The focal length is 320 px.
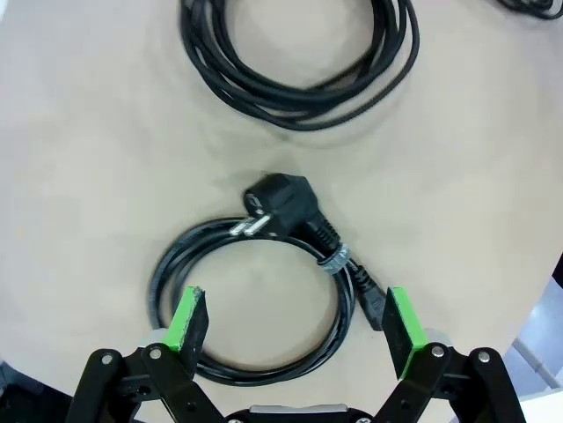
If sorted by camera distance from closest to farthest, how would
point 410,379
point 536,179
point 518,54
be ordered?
point 410,379 < point 518,54 < point 536,179

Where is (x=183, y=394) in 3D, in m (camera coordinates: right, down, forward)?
(-0.028, 0.048, 0.076)

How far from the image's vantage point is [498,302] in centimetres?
26.0

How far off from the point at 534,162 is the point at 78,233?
0.381 meters

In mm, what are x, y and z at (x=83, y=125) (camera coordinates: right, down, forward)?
(-138, -64, 182)

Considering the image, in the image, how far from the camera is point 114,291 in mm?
221

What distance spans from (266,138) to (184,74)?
2.68 inches

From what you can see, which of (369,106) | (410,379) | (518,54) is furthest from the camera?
(518,54)

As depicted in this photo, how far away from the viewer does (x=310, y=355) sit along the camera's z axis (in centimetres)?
25.0

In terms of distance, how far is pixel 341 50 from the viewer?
0.183m

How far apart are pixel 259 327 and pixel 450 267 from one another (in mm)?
164

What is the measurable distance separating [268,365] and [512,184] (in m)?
0.261

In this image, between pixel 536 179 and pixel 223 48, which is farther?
pixel 536 179

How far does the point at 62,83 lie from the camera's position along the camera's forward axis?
171 mm

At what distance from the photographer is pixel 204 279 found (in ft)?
0.733

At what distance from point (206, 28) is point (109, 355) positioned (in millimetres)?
165

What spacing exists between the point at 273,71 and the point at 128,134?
10.2cm

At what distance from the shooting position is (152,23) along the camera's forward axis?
0.548 ft

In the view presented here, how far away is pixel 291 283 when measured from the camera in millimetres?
230

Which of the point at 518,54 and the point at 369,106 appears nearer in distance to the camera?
the point at 369,106

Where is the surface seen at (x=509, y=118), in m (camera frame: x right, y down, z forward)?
(0.184, -0.082, 0.203)

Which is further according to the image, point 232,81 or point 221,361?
point 221,361

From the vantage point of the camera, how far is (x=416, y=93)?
0.194 meters
